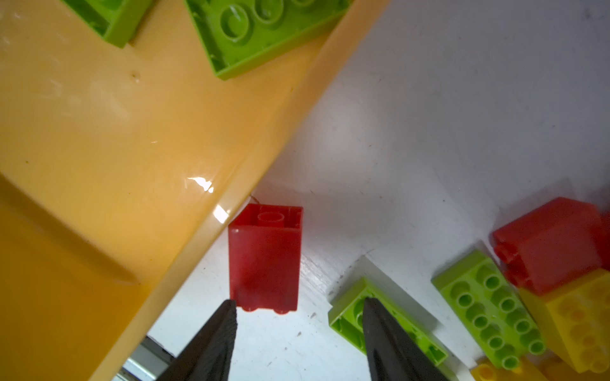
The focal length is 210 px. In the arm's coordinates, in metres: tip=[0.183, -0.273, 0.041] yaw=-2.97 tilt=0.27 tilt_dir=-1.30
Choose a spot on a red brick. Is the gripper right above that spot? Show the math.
Red brick: at (265, 257)
Spot straight below the gripper: (299, 302)
Gap right in the image ≈ -0.015 m
Gap up in the image ≈ 0.022 m
Image right, in the arm's axes = (cos(yaw), sin(yaw)) = (cos(-2.97), sin(-2.97)) = (-0.985, -0.171)
Image up, in the arm's axes = (-sin(yaw), cos(yaw)) = (0.171, -0.985)
Move = gap right × image right + gap up × image up = -0.015 × (-0.985, -0.171) + 0.022 × (0.171, -0.985) = (0.019, -0.019) m
New position = tip + move = (0.183, -0.273) + (0.019, -0.019) = (0.202, -0.292) m
Length of the move = √(0.019² + (-0.019)²) = 0.027 m
Lined up (within 0.02 m)? 0.027 ≥ 0.02, so no
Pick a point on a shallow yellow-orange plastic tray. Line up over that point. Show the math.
Shallow yellow-orange plastic tray: at (98, 148)
Spot straight below the gripper: (299, 302)
Gap right in the image ≈ -0.109 m
Gap up in the image ≈ 0.066 m
Image right, in the arm's axes = (cos(yaw), sin(yaw)) = (cos(-2.97), sin(-2.97)) = (-0.985, -0.171)
Image up, in the arm's axes = (-sin(yaw), cos(yaw)) = (0.171, -0.985)
Move = gap right × image right + gap up × image up = -0.109 × (-0.985, -0.171) + 0.066 × (0.171, -0.985) = (0.119, -0.046) m
New position = tip + move = (0.183, -0.273) + (0.119, -0.046) = (0.302, -0.319) m
Length of the move = √(0.119² + (-0.046)²) = 0.128 m
Lined up to begin with (within 0.02 m)? 0.128 ≥ 0.02, so no
